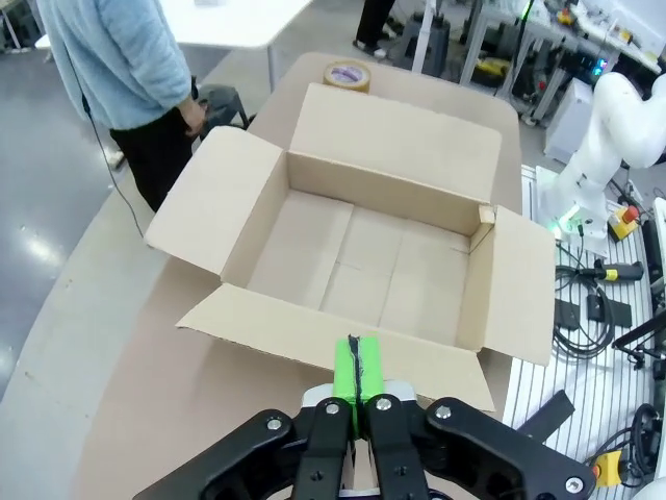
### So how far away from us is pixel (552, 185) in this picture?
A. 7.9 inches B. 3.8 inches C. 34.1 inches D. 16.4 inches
C

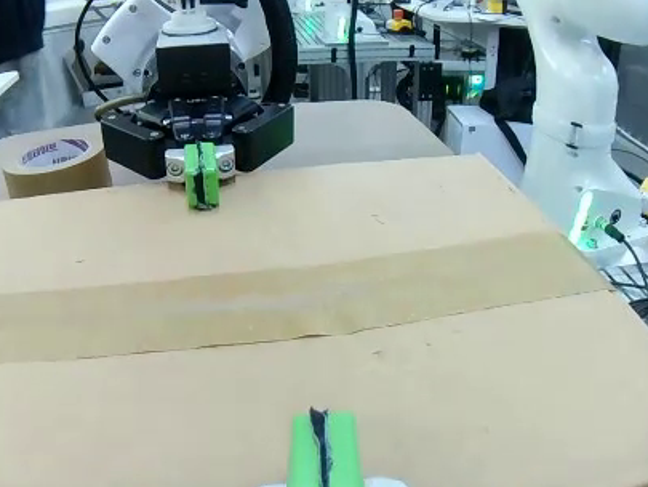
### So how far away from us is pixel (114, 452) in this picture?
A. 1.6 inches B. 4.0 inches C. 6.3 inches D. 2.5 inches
C

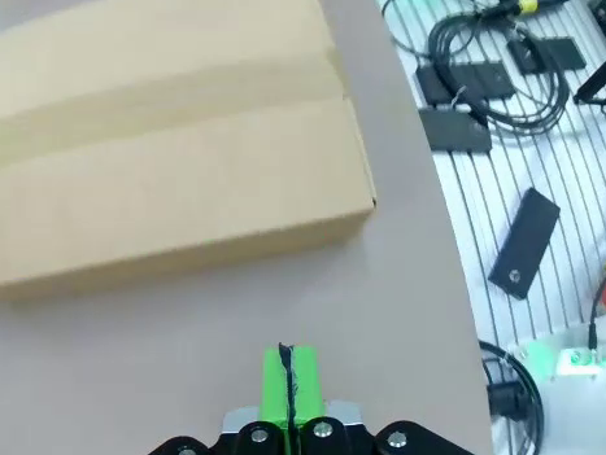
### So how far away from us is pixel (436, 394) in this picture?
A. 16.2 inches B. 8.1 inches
A

